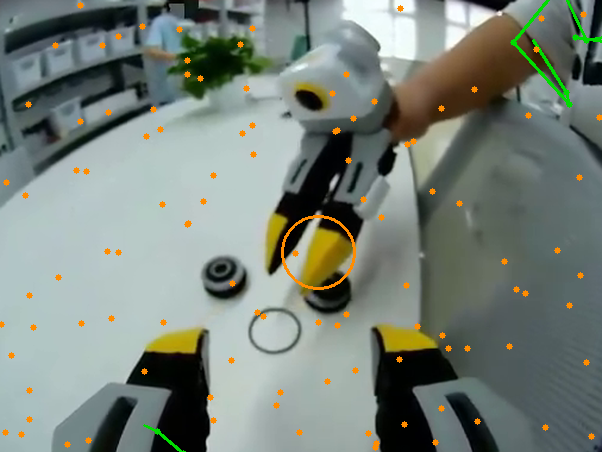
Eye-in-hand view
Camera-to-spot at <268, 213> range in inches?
12.7 inches
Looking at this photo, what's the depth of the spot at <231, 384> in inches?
6.2 inches
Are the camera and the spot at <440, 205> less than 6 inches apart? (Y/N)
N
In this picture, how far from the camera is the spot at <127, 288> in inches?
8.8 inches
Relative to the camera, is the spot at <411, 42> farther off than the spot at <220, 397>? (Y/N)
Y
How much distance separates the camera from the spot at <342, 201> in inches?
6.8 inches
